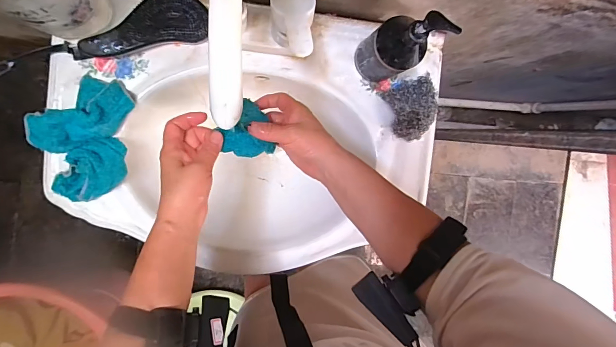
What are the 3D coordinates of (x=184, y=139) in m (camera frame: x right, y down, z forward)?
(-0.145, -0.040, 0.404)

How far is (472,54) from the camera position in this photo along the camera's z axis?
2.256 ft

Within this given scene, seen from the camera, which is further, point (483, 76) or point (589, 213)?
point (589, 213)

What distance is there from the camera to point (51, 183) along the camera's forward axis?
1.627 feet

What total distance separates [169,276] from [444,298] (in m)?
0.26

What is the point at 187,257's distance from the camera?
363 mm

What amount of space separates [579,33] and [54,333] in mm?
1191

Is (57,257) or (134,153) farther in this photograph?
(57,257)

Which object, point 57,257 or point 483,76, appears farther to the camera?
point 57,257

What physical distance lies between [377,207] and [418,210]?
0.133 feet

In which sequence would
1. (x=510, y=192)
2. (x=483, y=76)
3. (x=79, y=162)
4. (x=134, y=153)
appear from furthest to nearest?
(x=510, y=192) → (x=483, y=76) → (x=134, y=153) → (x=79, y=162)

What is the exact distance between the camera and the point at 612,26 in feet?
1.65

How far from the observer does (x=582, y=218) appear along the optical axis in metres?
1.63

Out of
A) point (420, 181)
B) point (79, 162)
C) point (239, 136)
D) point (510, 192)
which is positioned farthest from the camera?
point (510, 192)

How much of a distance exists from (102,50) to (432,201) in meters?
1.20

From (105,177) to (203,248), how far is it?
6.92 inches

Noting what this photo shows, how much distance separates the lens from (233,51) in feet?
0.78

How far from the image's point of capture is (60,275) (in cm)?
121.0

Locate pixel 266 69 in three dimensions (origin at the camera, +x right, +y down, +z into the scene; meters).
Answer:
(-0.065, -0.159, 0.526)

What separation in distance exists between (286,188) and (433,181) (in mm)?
886

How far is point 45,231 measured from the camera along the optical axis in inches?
47.10

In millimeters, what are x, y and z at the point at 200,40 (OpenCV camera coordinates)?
(-159, -196, 503)

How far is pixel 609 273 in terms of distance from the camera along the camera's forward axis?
1.66 metres
